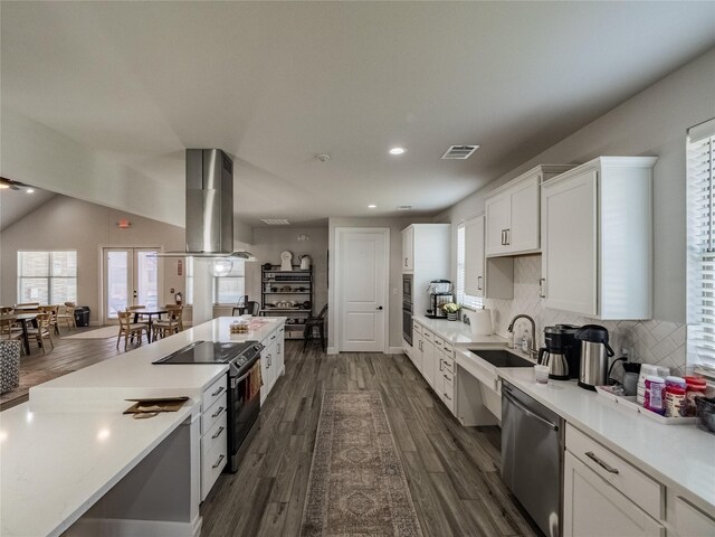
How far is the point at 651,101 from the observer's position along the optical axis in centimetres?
186

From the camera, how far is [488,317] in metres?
3.80

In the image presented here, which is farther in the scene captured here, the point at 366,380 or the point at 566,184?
the point at 366,380

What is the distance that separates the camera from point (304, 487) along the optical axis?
2451mm

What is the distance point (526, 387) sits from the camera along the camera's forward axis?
2068 millimetres

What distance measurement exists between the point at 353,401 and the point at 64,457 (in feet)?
10.2

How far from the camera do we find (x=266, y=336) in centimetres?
405

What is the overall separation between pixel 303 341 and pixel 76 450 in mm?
6388

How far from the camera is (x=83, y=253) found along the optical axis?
30.7ft

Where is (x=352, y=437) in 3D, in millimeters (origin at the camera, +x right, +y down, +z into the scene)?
(-48, 1622, 3162)

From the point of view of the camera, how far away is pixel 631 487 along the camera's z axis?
4.31 feet

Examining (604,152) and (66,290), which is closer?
(604,152)

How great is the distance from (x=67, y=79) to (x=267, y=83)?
110cm

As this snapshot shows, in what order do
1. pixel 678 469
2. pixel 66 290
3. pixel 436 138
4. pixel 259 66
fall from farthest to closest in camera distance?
pixel 66 290, pixel 436 138, pixel 259 66, pixel 678 469

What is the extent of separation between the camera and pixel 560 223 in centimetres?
221

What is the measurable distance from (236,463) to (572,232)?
3.00 metres

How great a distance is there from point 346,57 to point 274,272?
685 centimetres

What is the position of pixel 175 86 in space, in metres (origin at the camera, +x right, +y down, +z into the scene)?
(-1.03, -1.03, 1.87)

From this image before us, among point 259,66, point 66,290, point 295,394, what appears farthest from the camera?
point 66,290

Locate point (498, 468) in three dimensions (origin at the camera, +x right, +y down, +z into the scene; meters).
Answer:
(1.15, 1.63, 2.70)

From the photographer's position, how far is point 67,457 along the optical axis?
1299mm

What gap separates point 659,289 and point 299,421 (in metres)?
3.23

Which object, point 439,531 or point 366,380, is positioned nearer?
point 439,531
